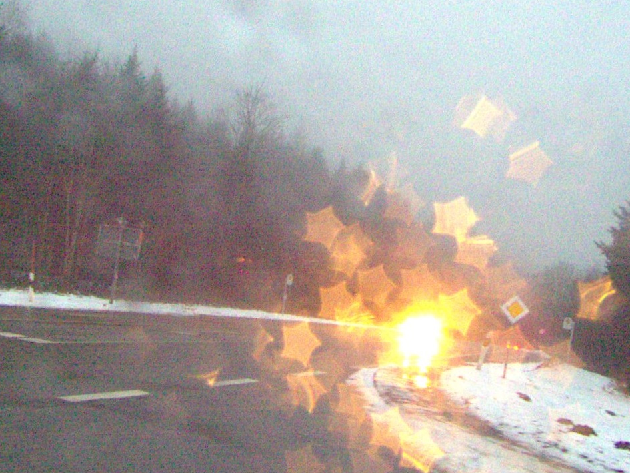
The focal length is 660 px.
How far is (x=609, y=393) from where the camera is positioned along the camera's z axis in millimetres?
22633

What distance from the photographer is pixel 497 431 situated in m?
9.05

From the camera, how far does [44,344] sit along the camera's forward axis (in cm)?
1149

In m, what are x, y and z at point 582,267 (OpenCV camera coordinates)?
(6.96, 0.80, 17.47)

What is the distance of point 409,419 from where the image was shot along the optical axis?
8917 mm

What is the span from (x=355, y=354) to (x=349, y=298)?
5775 centimetres

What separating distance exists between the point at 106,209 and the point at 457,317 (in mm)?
35373

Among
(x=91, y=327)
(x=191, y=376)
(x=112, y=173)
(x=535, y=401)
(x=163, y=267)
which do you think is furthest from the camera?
(x=163, y=267)

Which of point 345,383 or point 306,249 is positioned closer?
point 345,383

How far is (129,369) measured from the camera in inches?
395

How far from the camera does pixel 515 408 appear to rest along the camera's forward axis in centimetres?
1178

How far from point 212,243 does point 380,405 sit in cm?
4718

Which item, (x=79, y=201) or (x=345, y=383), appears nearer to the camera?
(x=345, y=383)

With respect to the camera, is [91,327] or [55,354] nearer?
[55,354]

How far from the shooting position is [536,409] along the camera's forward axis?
13163 mm

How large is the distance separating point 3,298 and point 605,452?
20.5 metres

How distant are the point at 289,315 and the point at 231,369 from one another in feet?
138

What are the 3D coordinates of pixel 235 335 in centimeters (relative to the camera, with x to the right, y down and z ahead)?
(-248, 299, 2022)

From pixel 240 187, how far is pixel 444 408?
47874 mm

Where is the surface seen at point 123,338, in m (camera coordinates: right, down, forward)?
(-4.31, 2.21, 14.50)

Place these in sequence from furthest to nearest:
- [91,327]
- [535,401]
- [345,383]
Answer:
[91,327]
[535,401]
[345,383]

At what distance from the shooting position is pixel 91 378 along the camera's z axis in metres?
8.83

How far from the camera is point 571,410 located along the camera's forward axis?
1473 centimetres
